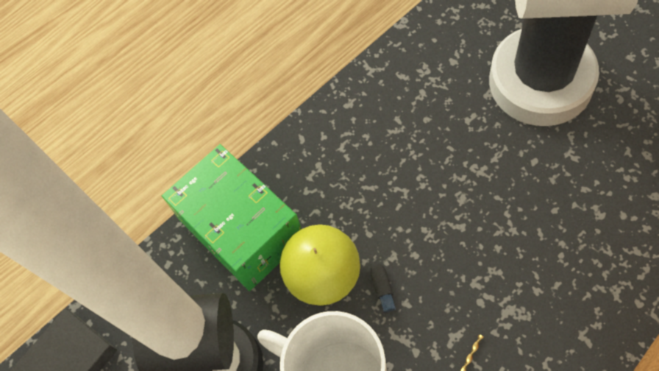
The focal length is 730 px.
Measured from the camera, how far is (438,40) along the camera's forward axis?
0.864 m

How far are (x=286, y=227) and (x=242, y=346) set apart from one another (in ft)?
0.395

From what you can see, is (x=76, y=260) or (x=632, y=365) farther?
(x=632, y=365)

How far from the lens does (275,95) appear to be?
5.268ft

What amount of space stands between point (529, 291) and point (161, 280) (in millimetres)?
401

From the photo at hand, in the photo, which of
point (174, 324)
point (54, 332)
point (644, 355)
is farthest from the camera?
point (54, 332)

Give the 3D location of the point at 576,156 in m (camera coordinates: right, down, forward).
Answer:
(0.264, -0.031, 0.786)

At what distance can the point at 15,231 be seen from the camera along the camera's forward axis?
1.061ft

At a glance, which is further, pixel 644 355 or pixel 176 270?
pixel 176 270

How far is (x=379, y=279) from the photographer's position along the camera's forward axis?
29.05 inches

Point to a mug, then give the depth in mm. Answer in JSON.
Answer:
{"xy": [327, 344], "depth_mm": 718}

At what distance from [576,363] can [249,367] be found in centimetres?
31.0

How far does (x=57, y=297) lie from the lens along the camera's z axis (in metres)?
1.459

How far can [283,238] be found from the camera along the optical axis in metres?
0.732

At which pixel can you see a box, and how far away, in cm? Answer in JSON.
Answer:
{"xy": [233, 216], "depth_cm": 72.1}

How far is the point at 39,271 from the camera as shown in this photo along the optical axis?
37.2cm

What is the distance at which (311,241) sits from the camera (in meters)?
0.699

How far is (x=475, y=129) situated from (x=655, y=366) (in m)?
0.319

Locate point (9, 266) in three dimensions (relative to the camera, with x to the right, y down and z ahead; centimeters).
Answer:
(-65.1, 16.6, 149.7)
